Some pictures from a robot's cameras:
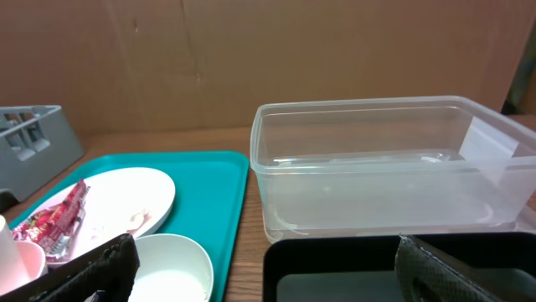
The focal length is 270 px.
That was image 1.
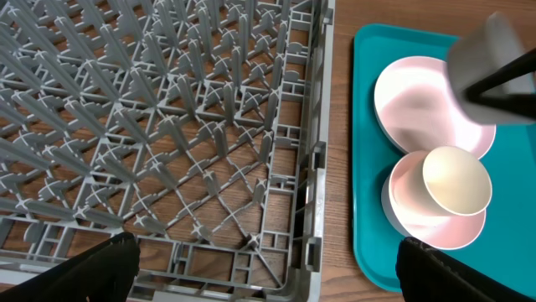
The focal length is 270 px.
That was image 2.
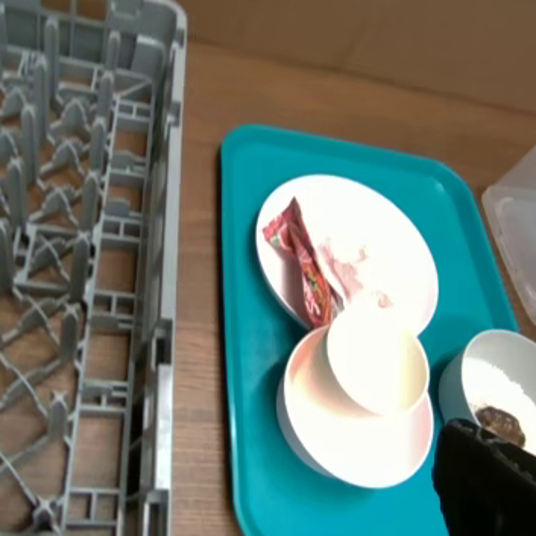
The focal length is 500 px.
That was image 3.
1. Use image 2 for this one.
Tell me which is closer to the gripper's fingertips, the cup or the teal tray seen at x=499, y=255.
The cup.
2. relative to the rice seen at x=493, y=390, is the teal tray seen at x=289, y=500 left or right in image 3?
Left.
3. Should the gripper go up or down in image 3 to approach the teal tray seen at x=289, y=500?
Down.
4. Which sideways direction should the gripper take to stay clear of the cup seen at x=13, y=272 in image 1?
Right.
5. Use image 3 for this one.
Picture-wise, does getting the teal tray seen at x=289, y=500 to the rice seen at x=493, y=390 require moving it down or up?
Up.
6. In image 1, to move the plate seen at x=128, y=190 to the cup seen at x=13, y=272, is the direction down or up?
Down.
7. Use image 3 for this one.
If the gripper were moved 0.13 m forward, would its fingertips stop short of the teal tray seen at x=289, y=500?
Yep.
